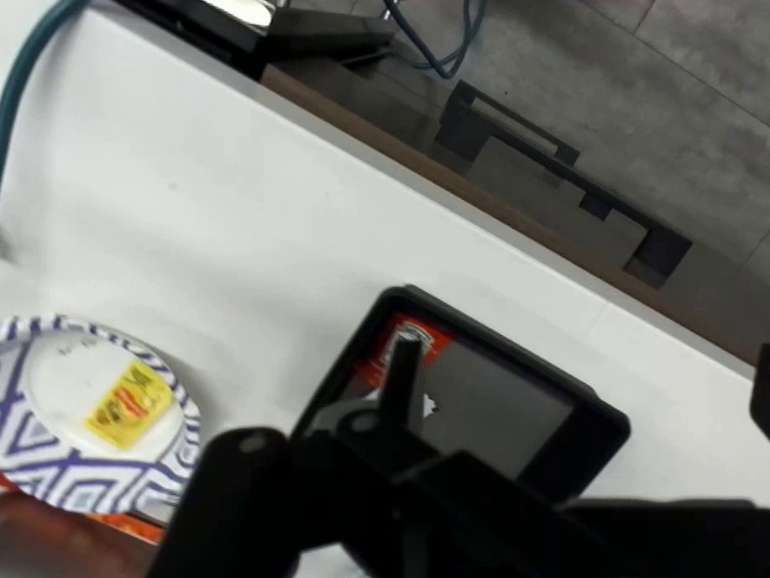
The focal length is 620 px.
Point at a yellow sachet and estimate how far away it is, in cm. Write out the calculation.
Position in the image: (135, 401)
Edge pixels: (108, 389), (150, 424)
Span in the image = sqrt((150 - 108)^2 + (424 - 389)^2) = 55 px
True span: about 3.6 cm
Distance = focal length * true span / span in the image = 620 * 3.6 / 55 = 40.6 cm
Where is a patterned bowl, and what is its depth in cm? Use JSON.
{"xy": [42, 365], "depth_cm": 40.6}
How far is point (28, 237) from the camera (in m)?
0.375
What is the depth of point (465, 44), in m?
1.122
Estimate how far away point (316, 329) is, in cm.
39.7
